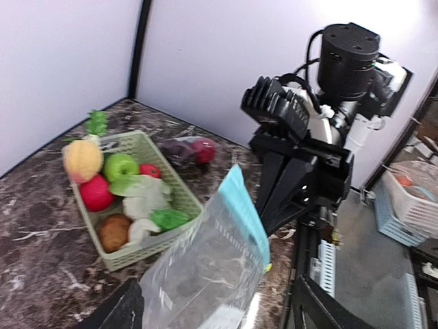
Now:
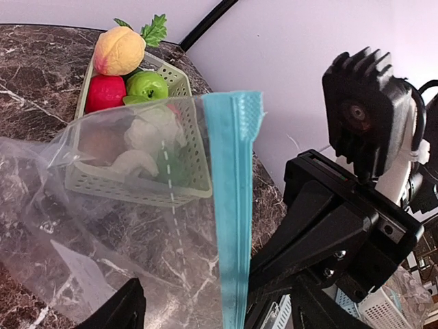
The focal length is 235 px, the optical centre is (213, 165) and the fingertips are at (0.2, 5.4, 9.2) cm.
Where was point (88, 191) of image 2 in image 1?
[125, 264]
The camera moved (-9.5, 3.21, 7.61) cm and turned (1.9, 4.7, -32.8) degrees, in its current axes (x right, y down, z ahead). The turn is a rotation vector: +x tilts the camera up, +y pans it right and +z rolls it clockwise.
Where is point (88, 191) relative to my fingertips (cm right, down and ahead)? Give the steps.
Match in image 1: (125, 264)
Lens distortion: too large to triangulate
Depth ≈ 28.5 cm
Right of the camera ≈ -16.8 cm
Down from the camera ≈ 3.5 cm
From the fingertips = (right, down, depth) - fingertips = (-16.8, 3.5, 28.5) - (0.2, 5.4, 9.2) = (-17.0, -1.9, 19.3) cm
Would the fingertips close on that exact spot? no
